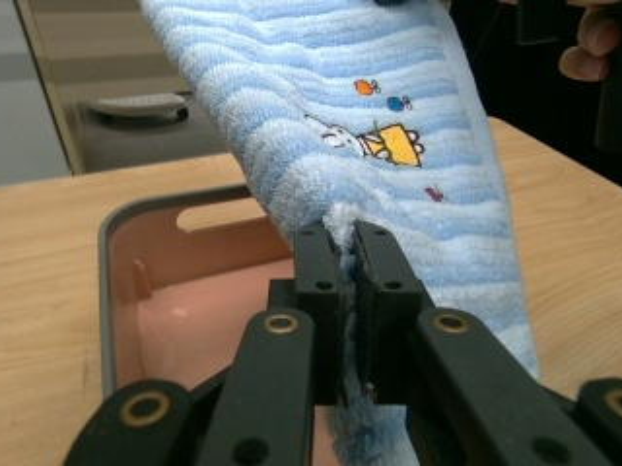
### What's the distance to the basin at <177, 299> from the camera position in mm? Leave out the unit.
351

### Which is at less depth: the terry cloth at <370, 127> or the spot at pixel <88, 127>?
terry cloth at <370, 127>

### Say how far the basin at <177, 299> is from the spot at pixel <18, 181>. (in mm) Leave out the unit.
1277

